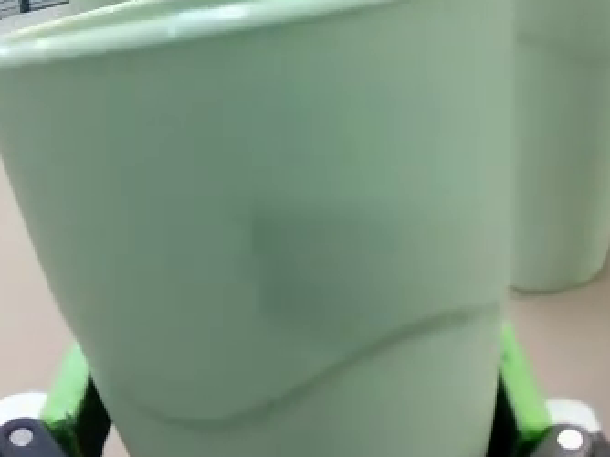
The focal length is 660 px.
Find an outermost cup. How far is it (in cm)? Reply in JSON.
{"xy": [265, 200], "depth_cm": 6.4}
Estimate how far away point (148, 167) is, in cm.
6.4
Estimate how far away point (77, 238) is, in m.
0.07
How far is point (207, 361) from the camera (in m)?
0.07
